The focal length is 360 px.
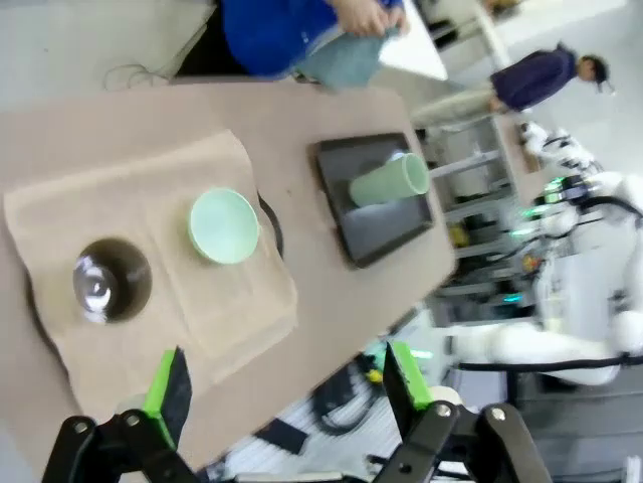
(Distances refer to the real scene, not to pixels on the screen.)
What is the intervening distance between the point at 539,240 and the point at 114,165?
270.5cm

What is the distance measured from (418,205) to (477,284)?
5.449 ft

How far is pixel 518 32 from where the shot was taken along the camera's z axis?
10.546ft

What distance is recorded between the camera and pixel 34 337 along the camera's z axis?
36.5 cm

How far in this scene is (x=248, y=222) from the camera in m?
0.560

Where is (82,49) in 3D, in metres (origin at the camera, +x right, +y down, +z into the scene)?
(-0.948, -0.817, 1.122)

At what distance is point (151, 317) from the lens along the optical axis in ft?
1.569

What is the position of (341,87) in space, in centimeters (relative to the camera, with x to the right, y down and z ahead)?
(6.7, -40.0, 83.8)

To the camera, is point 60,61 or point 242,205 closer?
point 242,205

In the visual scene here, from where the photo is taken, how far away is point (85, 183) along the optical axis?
430 mm

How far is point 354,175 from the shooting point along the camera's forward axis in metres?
0.830

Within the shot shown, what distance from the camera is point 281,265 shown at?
2.032 feet

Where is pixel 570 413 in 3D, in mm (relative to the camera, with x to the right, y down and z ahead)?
(2649, 1690, 2838)

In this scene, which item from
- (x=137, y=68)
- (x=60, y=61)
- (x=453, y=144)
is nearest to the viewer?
(x=60, y=61)

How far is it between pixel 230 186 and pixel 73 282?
0.983ft

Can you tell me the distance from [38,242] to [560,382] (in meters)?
3.219

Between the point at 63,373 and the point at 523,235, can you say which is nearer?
the point at 63,373

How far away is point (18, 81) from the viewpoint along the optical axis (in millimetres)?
927

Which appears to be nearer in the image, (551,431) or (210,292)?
(210,292)

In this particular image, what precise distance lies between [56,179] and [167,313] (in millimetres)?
253

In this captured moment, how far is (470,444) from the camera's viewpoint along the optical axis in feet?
0.312

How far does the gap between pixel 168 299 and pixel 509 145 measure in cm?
237.1

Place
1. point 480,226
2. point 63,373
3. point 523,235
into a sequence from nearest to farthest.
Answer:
point 63,373 → point 523,235 → point 480,226
